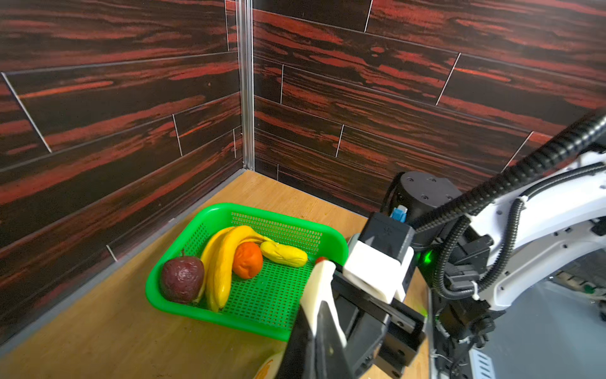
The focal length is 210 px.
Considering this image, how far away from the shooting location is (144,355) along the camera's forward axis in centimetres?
38.0

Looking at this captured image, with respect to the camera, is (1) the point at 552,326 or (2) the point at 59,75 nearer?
(2) the point at 59,75

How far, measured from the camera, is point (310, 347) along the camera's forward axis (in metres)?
0.066

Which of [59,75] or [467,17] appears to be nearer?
[59,75]

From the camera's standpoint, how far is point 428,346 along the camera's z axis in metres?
0.462

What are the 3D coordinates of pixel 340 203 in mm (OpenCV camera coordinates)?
(108, 38, 820)

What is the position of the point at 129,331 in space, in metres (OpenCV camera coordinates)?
(-0.349, 0.245, 0.402)

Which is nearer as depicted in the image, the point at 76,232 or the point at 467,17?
the point at 76,232

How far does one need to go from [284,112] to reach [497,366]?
2.692ft

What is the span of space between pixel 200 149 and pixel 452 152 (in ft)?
2.375

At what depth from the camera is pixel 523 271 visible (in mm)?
349

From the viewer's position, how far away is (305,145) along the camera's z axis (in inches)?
29.59

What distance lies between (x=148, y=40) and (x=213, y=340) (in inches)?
22.09

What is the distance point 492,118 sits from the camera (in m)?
0.517

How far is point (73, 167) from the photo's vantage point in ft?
1.224

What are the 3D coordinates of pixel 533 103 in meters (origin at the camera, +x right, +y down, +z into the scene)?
(0.497, -0.190, 0.478)

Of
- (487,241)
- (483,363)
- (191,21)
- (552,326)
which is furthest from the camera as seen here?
(552,326)

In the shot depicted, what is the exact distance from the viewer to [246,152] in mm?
850

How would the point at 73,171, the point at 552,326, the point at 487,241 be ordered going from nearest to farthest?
the point at 487,241
the point at 73,171
the point at 552,326

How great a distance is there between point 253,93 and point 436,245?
716 mm

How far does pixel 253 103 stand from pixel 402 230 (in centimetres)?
74.3

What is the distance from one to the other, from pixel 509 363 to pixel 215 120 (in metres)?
0.930

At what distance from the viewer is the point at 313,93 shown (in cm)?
65.3
